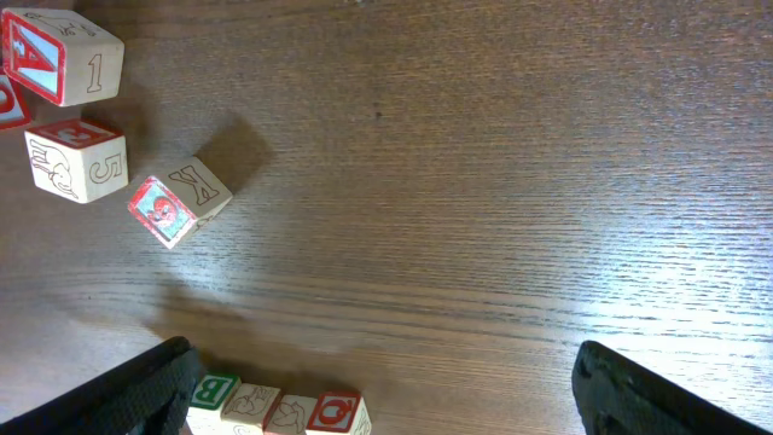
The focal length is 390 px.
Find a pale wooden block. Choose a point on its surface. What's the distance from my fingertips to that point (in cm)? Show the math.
Where the fingertips would meet: at (382, 360), depth ≈ 9.5 cm
Pale wooden block: at (76, 149), depth ≈ 18.4 cm
Forward = object depth − fingertip depth = 18.4 − 9.5 = 8.9 cm
Right of the fingertips ≈ -14.6 cm
Down from the fingertips ≈ -6.7 cm
Distance = √(forward² + right² + down²) = √(8.9² + (-14.6)² + (-6.7)²) = 18.4 cm
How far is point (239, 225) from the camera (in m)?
0.22
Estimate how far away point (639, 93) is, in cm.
14.7
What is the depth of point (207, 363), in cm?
28.0
